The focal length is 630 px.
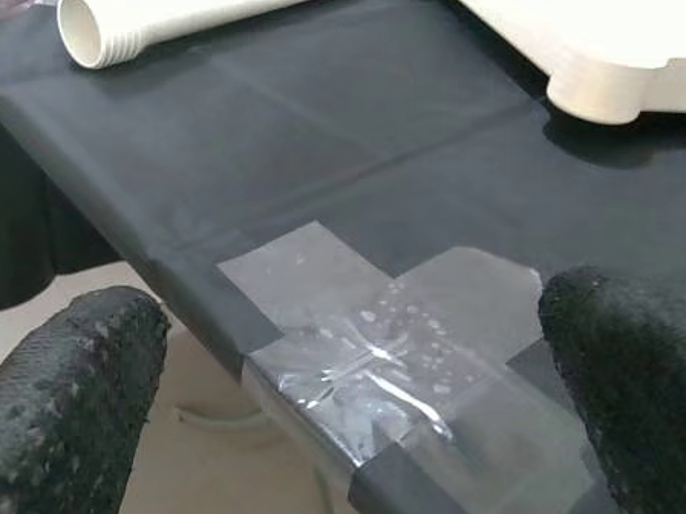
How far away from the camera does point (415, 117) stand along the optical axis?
37.9 cm

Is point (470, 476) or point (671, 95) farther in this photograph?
point (671, 95)

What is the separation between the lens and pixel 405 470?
0.635 ft

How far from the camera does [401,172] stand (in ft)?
1.073

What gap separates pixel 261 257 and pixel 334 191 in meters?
0.060

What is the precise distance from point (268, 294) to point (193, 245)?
1.78 inches

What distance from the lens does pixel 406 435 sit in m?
0.203

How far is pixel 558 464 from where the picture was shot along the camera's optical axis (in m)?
0.200

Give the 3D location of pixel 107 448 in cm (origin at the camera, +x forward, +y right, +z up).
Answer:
(7.6, -3.0, -2.5)

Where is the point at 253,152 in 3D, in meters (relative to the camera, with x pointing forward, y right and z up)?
(0.328, -0.048, 0.055)

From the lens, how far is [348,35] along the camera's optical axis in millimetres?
476

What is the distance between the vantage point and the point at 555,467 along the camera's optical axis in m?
0.199

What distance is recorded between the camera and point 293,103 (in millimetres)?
375

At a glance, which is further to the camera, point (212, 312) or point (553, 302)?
point (212, 312)

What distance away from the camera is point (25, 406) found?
6.3 centimetres

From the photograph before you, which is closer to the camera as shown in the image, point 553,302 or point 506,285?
point 553,302

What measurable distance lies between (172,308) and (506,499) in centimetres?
15.4

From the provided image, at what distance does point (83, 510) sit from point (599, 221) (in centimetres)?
28.8

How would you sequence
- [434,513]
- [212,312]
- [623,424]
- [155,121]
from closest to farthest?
[623,424] < [434,513] < [212,312] < [155,121]

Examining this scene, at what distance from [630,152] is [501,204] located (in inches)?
4.32

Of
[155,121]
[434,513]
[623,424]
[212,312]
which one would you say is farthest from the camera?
[155,121]

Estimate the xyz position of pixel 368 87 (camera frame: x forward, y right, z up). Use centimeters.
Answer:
(40.4, 1.6, 11.0)

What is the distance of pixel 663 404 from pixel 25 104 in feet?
1.257
